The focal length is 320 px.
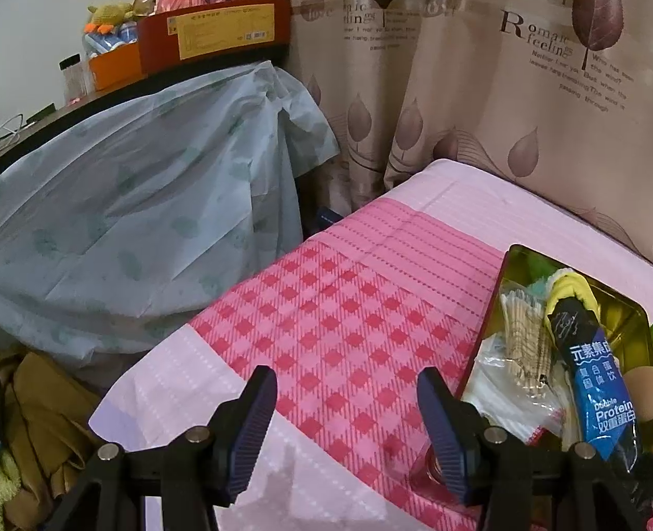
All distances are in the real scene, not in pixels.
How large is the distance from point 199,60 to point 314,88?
0.947 ft

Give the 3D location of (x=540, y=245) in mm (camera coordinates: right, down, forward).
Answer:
(275, -30, 344)

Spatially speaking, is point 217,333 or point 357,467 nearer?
point 357,467

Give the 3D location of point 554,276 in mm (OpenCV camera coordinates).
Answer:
(193, 7, 220)

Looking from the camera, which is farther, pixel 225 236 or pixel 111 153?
pixel 225 236

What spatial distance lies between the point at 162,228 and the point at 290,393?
0.532 metres

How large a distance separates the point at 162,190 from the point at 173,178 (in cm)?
3.4

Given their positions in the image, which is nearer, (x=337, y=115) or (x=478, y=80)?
(x=478, y=80)

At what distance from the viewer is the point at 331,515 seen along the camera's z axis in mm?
151

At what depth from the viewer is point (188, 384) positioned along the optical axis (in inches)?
8.72

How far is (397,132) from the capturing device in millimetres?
493

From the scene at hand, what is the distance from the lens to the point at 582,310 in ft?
0.593

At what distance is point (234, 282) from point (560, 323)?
26.10 inches

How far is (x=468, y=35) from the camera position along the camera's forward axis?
14.69 inches

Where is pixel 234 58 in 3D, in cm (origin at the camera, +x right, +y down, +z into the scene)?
(-20.4, -44.9, 56.3)

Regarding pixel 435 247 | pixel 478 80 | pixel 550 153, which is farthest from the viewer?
pixel 478 80

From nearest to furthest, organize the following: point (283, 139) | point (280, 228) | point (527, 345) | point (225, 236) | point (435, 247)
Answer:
point (527, 345) < point (435, 247) < point (225, 236) < point (283, 139) < point (280, 228)

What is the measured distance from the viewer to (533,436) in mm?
144

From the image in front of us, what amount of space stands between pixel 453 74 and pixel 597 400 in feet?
1.628

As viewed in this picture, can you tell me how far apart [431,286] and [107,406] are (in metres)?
0.368

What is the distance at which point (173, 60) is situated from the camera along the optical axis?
1.552ft

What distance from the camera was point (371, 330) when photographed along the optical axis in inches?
10.18

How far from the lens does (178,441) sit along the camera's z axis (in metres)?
0.069
